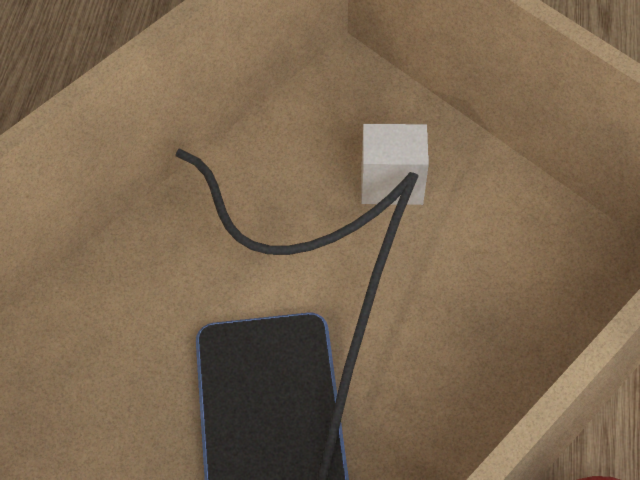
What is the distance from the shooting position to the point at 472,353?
2.037 ft

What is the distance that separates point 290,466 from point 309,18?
287 millimetres

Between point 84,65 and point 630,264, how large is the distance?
379 mm

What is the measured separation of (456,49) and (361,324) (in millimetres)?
189

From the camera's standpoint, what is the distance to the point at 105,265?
652 millimetres

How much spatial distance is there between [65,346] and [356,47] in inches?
11.08

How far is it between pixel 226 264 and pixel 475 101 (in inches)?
7.45

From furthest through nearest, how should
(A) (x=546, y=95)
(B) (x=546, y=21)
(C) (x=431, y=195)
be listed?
(C) (x=431, y=195) → (A) (x=546, y=95) → (B) (x=546, y=21)

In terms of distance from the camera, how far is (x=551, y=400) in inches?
18.90

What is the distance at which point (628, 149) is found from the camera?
0.61 metres

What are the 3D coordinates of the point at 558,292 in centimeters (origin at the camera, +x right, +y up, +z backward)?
(14.0, -3.1, -64.1)

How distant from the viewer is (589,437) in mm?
598

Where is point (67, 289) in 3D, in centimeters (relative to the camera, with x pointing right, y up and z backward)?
(-14.9, -2.9, -64.4)

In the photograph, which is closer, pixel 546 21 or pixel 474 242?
pixel 546 21

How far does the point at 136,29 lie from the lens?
75.4cm

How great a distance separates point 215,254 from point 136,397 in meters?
0.10

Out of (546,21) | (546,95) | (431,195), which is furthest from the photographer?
(431,195)

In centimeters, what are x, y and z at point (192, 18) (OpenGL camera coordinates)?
(-7.0, 12.2, -60.1)

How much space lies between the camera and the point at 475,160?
69.1 centimetres

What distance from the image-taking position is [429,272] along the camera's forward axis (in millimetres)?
649

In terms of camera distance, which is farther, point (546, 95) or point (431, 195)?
point (431, 195)

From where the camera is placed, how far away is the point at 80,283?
64.6cm
